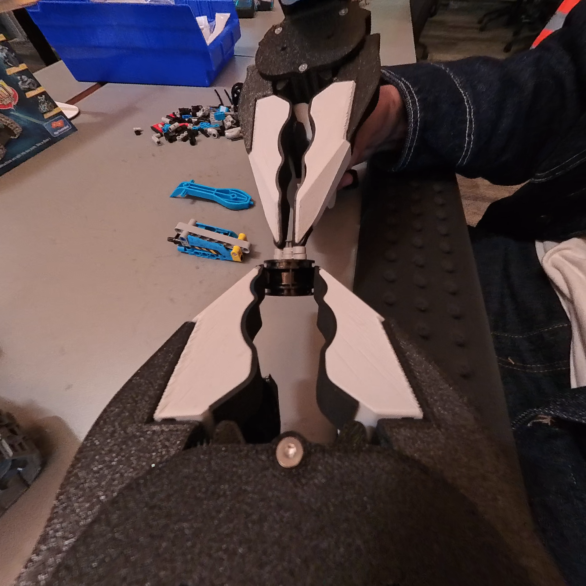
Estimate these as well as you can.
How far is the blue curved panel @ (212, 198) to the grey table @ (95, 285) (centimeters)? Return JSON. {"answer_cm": 14.2}
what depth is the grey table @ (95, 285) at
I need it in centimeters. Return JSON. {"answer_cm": 22.1}
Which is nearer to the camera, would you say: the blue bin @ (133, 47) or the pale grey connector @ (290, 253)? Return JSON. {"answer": "pale grey connector"}
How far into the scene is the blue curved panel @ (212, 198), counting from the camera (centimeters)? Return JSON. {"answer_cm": 27.3}
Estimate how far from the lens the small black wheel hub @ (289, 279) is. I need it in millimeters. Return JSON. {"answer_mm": 134}
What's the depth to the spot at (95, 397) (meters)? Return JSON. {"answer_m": 0.171}
